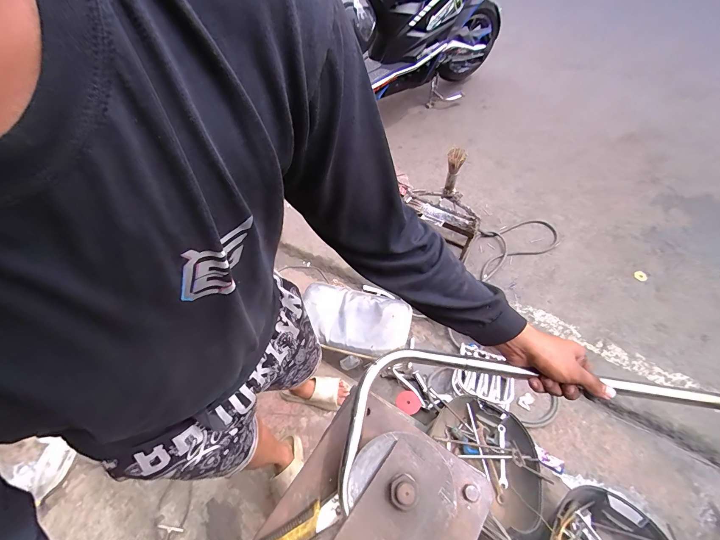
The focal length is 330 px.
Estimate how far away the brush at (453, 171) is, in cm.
161.2
